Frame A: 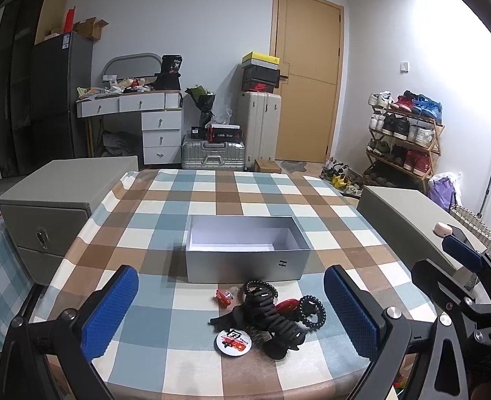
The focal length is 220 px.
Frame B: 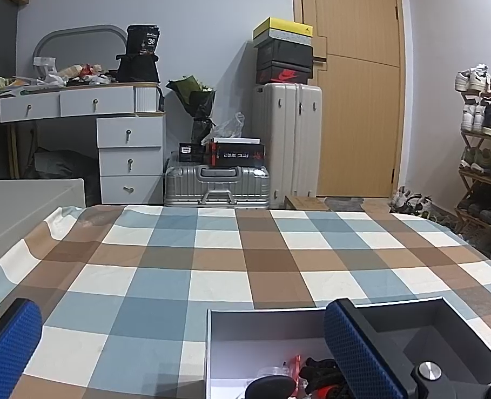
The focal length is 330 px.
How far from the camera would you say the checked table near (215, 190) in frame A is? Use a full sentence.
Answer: The camera sees the checked table near (215, 190) in frame A at a depth of 0.604 m.
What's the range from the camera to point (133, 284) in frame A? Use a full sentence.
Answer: From the lens, point (133, 284) in frame A is about 0.095 m away.
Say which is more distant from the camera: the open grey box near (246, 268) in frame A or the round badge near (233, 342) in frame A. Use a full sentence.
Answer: Ranking the open grey box near (246, 268) in frame A and the round badge near (233, 342) in frame A by depth, the farther comes out as the open grey box.
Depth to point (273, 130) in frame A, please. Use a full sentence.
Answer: Point (273, 130) in frame A sits 1.802 m from the camera.
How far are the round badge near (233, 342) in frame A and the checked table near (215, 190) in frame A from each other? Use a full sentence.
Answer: The direct distance between the round badge near (233, 342) in frame A and the checked table near (215, 190) in frame A works out to 0.437 m.
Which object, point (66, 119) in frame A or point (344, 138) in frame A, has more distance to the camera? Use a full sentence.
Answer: Given point (66, 119) in frame A and point (344, 138) in frame A, the farther one from the lens is point (344, 138) in frame A.
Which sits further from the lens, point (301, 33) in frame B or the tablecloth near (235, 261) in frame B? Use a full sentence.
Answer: As for the tablecloth near (235, 261) in frame B and point (301, 33) in frame B, the farther away is point (301, 33) in frame B.
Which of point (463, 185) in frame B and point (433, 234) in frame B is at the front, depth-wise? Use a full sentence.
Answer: Checking point (463, 185) in frame B against point (433, 234) in frame B, the one with less depth is point (433, 234) in frame B.
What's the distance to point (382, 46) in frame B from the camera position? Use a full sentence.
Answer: From the look of it, point (382, 46) in frame B is 2.146 m from the camera.
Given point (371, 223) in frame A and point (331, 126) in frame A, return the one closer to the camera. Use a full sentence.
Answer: Looking at point (371, 223) in frame A and point (331, 126) in frame A, what sits nearer the lens is point (371, 223) in frame A.
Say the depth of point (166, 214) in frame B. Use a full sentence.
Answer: Relative to the camera, point (166, 214) in frame B sits at a depth of 0.551 m.
